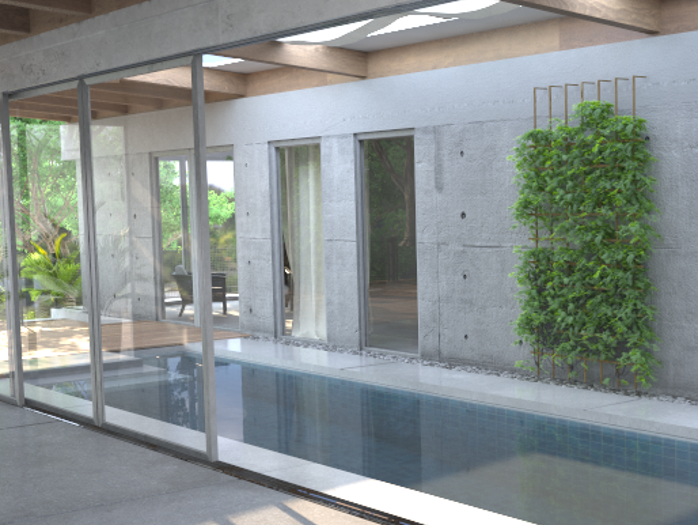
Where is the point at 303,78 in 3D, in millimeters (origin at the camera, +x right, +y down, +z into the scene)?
(-538, -2211, 14669)

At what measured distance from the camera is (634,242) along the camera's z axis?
10.1m

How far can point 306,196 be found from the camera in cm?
1471

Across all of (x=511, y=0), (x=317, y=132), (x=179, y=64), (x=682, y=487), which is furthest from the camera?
(x=317, y=132)

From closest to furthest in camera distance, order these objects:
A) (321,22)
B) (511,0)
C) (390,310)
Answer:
(321,22) → (511,0) → (390,310)

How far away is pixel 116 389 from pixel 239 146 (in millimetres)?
6837

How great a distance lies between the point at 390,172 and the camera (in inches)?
524

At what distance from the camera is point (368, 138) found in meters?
13.6

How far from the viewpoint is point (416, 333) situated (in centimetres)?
1310

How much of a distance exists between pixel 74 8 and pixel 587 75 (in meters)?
4.52

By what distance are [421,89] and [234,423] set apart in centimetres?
449

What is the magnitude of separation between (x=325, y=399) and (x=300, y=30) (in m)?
4.81

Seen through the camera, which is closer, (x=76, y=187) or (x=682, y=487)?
(x=682, y=487)

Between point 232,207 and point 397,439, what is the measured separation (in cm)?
760

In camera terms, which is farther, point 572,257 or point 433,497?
point 572,257

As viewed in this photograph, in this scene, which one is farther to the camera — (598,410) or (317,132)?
(317,132)

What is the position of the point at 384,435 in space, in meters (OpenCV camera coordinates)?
(0.28, 1.34, 9.25)

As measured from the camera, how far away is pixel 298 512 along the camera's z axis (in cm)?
684

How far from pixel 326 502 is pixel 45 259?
4.42 metres

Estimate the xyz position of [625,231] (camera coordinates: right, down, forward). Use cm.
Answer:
(240, -27, 1035)

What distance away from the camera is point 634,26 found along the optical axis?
10001 millimetres

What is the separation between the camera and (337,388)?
38.3 ft

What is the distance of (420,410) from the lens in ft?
33.9
